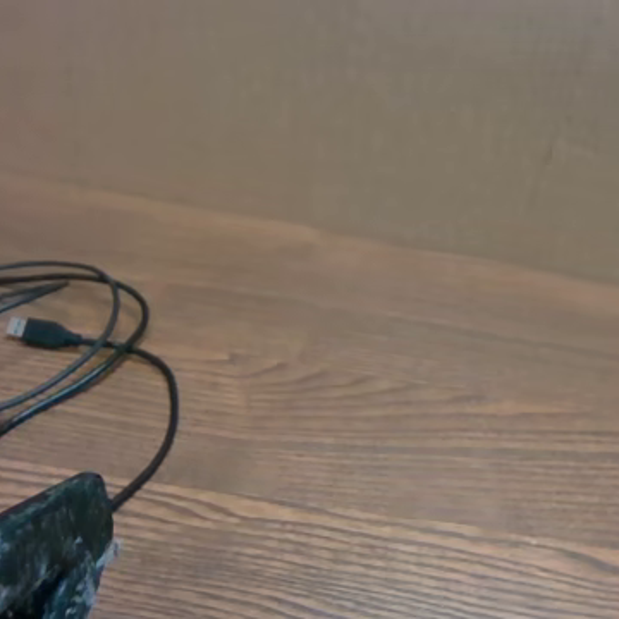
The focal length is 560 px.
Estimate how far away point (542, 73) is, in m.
0.541
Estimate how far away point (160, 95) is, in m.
0.562
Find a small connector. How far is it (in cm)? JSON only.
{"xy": [42, 334], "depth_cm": 36.4}
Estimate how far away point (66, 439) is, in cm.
30.6
